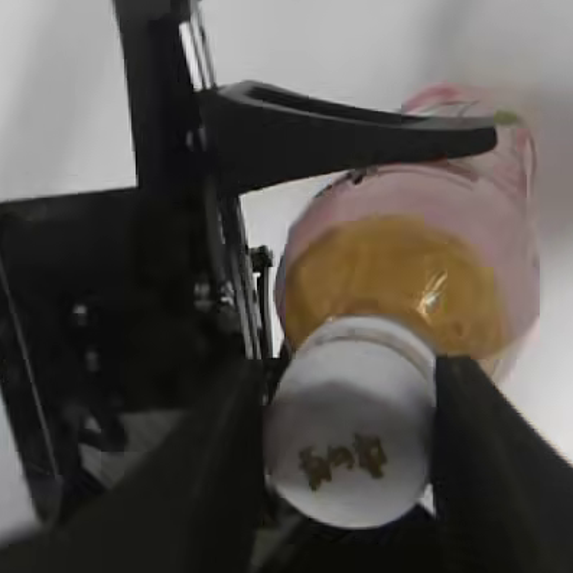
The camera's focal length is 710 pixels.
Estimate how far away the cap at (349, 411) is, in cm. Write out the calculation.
Physical span ≈ 3.4 cm
Edges: (341, 525), (357, 318)
Apparent span = √((357 − 341)² + (525 − 318)²) = 208 px
Depth = focal length × physical span ÷ apparent span = 710 × 3.4 ÷ 208 = 11.6 cm
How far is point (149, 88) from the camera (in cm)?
18.2
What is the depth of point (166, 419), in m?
0.195
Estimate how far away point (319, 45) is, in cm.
36.5
